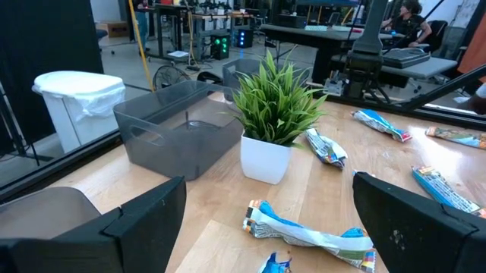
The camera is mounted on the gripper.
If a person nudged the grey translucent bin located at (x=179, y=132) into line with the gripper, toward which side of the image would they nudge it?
Right.

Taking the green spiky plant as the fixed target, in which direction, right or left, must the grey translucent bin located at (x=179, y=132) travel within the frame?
Right.

